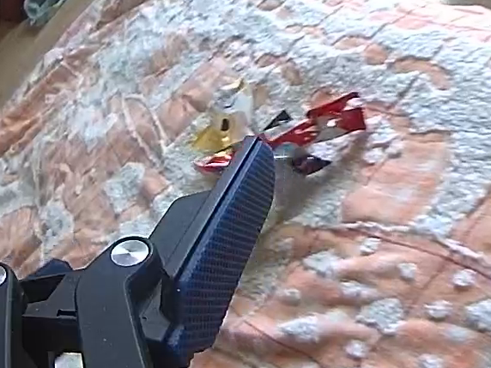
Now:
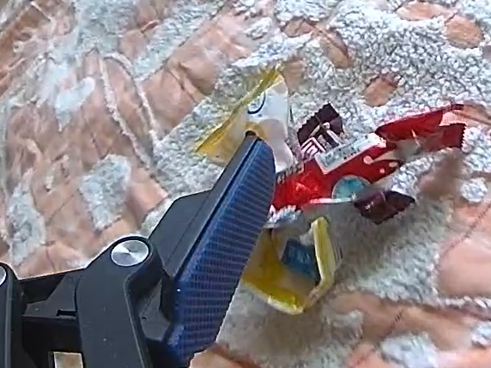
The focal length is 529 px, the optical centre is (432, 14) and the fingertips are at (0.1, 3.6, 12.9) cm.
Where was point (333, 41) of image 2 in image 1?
[289, 67]
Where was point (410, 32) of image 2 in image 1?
[342, 57]
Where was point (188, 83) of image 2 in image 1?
[189, 106]
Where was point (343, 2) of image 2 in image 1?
[298, 41]
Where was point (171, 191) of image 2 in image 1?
[173, 180]
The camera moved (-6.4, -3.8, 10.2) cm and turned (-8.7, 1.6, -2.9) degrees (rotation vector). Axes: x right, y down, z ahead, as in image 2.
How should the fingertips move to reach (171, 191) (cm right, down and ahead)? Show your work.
In image 1: (173, 180)
Lens distortion: significant, but it mostly cancels in the depth
With the camera's turn undone = (173, 180) rotated by (8.7, -1.6, 2.9) degrees = (157, 84)
Shift in y = 84 − 191 = -107 px
Pixels from centre = 84 − 14 = 70 px
Depth = (focal length × move down − pixels from centre × move ahead) ÷ shift = (529 × (-3.8) − 70 × 10.2) ÷ (-107) = (-2010.2 − 714) ÷ (-107) = -2724.2 ÷ (-107) = 25.5 cm
Right of the camera ≈ -14.5 cm
Down from the camera ≈ 9.8 cm
From the fingertips = (right, down, depth) − fingertips = (-14.5, 9.8, 25.5) − (0.1, 3.6, 12.9) = (-14.6, 6.2, 12.6) cm
Is that point where the fingertips would close? no
